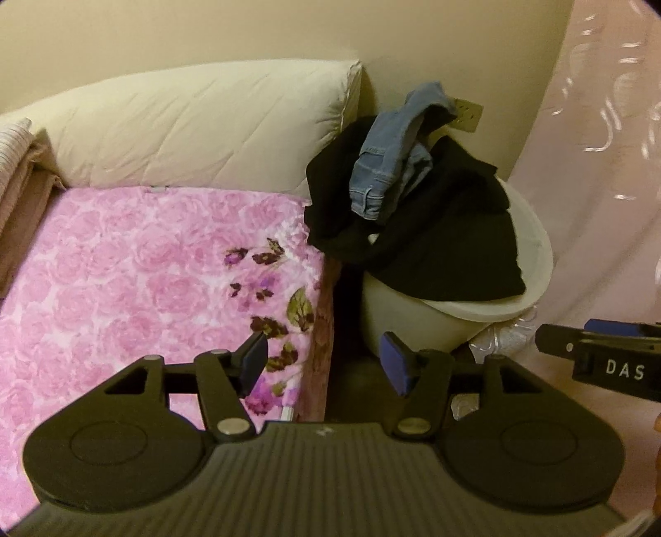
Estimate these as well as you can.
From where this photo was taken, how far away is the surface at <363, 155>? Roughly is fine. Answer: Roughly 54 cm.
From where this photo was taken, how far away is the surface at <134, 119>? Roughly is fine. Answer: Roughly 58 cm.
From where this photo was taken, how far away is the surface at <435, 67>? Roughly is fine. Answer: Roughly 62 cm.
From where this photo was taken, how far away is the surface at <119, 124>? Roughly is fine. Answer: Roughly 59 cm.
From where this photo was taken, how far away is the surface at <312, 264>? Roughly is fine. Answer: Roughly 59 cm.
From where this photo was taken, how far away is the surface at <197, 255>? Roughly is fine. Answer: Roughly 60 cm.
